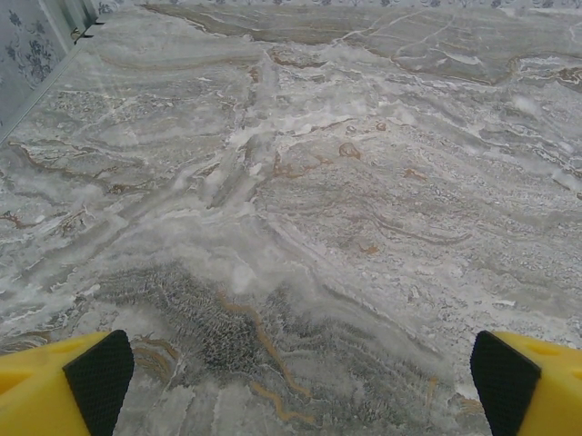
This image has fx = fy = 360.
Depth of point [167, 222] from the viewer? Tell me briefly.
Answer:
Point [167, 222] sits about 19.9 cm away.
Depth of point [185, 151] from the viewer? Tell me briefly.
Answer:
Point [185, 151] sits about 23.5 cm away.
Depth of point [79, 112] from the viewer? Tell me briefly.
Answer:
Point [79, 112] sits about 26.4 cm away.
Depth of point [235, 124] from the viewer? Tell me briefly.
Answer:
Point [235, 124] sits about 25.0 cm away.
